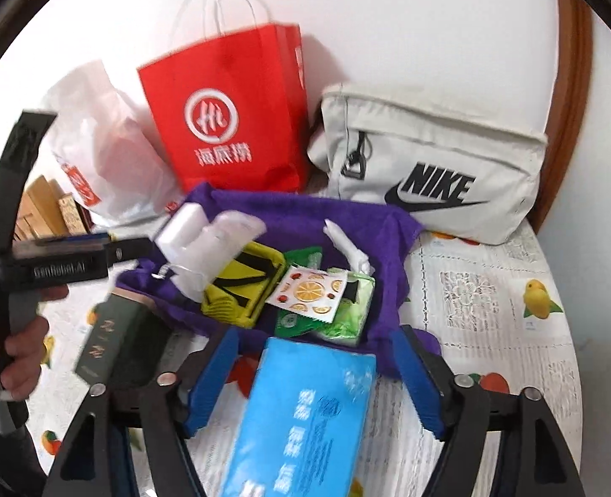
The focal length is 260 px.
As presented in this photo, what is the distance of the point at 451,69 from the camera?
11.99 inches

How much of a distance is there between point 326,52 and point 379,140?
197 millimetres

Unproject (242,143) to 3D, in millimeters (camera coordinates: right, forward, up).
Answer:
(-93, 350, 153)

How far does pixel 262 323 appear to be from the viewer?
26.3cm

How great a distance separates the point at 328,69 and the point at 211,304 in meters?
0.391

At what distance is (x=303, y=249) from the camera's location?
321 mm

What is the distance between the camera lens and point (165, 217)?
43.0 centimetres

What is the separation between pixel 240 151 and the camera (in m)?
0.358

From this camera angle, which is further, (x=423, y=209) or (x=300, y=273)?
(x=423, y=209)

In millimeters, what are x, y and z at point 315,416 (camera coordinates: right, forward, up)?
(6, 150, -114)

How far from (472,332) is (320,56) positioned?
45.0cm

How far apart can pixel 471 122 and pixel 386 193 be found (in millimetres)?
152

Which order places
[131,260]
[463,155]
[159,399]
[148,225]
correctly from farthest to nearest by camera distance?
1. [148,225]
2. [463,155]
3. [131,260]
4. [159,399]

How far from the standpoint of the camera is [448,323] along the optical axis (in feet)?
0.798

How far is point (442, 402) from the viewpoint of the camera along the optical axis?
0.062 m

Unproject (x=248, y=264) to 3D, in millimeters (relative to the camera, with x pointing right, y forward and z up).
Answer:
(-67, 295, -18)

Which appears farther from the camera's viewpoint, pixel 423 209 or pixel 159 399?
pixel 423 209

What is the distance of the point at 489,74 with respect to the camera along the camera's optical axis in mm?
287

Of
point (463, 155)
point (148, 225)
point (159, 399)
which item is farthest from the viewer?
point (148, 225)

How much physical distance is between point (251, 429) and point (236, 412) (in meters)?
0.070

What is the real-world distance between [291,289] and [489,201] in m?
0.274

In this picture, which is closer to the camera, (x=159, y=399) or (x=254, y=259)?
(x=159, y=399)

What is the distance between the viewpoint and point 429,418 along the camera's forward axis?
0.212 ft
